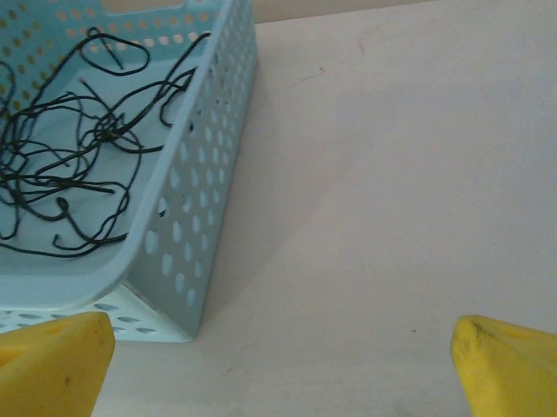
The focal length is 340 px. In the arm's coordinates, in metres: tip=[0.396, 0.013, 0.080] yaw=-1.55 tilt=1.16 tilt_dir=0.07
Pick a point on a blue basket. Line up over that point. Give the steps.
Blue basket: pixel (159, 307)
Going straight down, the gripper lands at: (300, 385)
Gap right in the image ≈ -0.048 m
Gap up in the image ≈ 0.017 m
Image right, in the arm's axes = (cos(yaw), sin(yaw)) = (cos(-1.55), sin(-1.55)) = (0.021, -1.000)
Image up, in the arm's axes = (-sin(yaw), cos(yaw)) = (1.000, 0.021)
Move = gap right · image right + gap up · image up = -0.048 · (0.021, -1.000) + 0.017 · (1.000, 0.021) = (0.016, 0.048) m
New position = tip + move = (0.396, 0.013) + (0.016, 0.048) = (0.412, 0.061) m
Length of the move = √(0.016² + 0.048²) = 0.051 m
Already lined up (within 0.02 m)? 0.051 ≥ 0.02, so no
